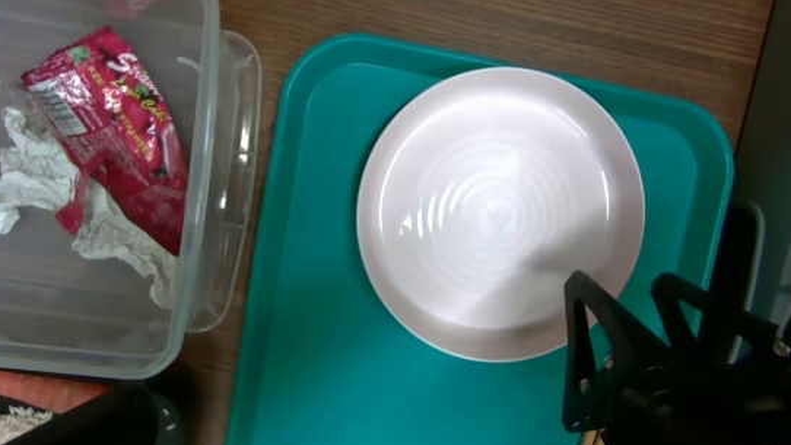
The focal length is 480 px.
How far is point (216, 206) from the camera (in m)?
0.302
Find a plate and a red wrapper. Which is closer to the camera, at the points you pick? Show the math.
Plate: pixel (501, 202), depth ≈ 31.6 cm
Red wrapper: pixel (92, 86), depth ≈ 27.0 cm
Compare the depths: 27.0 < 31.6
Closer: red wrapper
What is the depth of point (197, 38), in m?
0.290
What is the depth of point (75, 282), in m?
0.300
